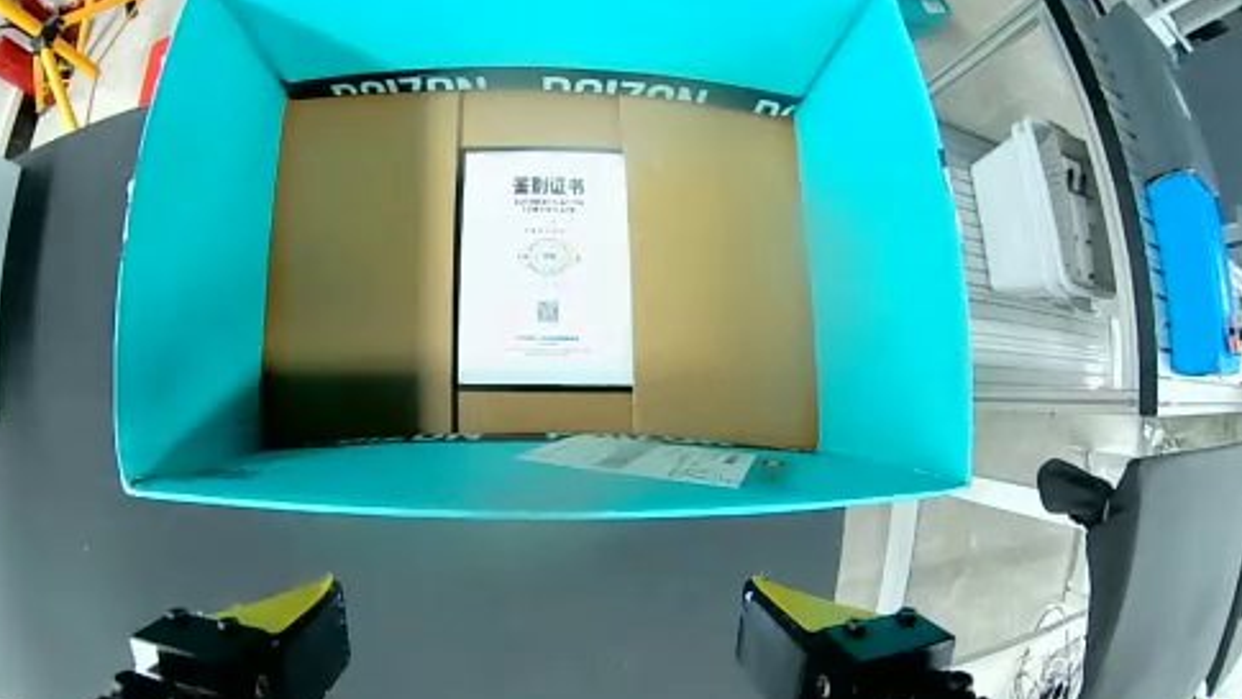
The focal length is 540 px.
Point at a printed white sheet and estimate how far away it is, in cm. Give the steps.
Position in the image: (546, 265)
Opposite edges: (459, 270), (631, 270)
Size in pixels = 631 - 459 = 172 px
True size ~ 11.3 cm
Distance from the camera = focal length * true size / size in pixels = 540 * 11.3 / 172 = 35.5 cm
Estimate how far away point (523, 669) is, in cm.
35.2
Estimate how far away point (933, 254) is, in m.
0.22
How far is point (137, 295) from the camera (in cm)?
20.1
